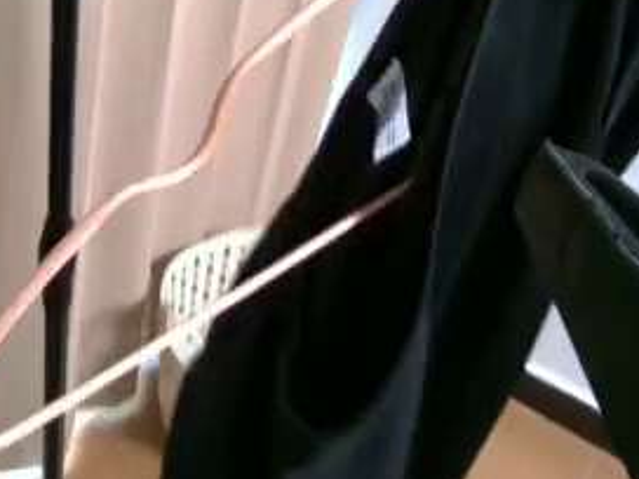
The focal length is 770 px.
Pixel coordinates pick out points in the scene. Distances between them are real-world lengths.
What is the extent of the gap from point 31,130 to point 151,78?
0.190m

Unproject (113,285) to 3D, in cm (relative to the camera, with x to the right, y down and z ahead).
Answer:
(-31.1, 6.9, 110.7)

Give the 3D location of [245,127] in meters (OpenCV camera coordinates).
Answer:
(-0.119, -0.173, 1.156)

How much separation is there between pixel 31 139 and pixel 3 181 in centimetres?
5.6

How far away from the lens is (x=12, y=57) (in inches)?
27.41

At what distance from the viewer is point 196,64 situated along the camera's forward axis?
0.963 meters

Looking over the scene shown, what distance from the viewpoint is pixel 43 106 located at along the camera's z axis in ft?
2.503

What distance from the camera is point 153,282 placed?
1.196m

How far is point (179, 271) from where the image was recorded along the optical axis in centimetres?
118.3

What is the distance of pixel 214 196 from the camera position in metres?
1.185

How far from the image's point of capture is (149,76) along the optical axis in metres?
0.901

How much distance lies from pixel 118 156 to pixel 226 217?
0.336 m

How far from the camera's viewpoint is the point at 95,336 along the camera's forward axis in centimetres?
115.0

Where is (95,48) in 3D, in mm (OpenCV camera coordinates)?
(-253, -216, 812)

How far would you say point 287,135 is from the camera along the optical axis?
4.143ft
